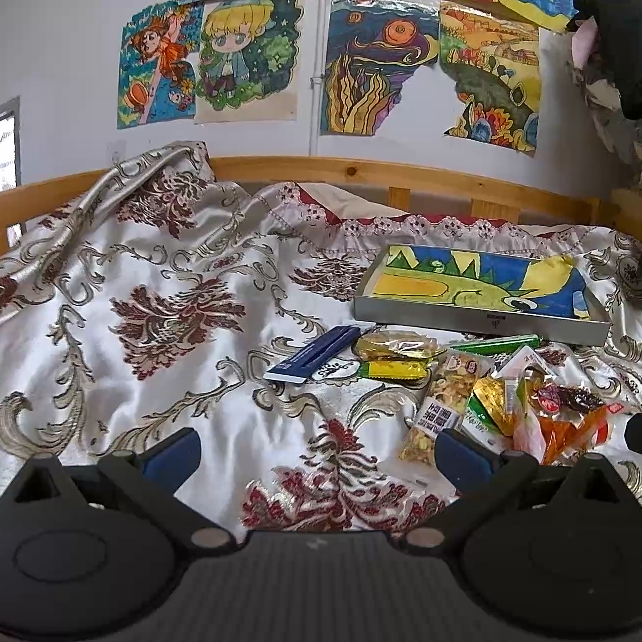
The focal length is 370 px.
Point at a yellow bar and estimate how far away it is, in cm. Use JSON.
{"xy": [393, 369], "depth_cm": 32.2}
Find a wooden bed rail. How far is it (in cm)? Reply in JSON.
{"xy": [364, 170], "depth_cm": 72.6}
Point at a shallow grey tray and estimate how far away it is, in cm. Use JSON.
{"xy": [478, 324], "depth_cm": 42.7}
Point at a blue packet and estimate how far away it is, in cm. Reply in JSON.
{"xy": [309, 356], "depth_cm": 37.0}
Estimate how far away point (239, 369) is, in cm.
32.4
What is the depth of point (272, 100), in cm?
72.1
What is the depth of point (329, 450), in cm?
25.2
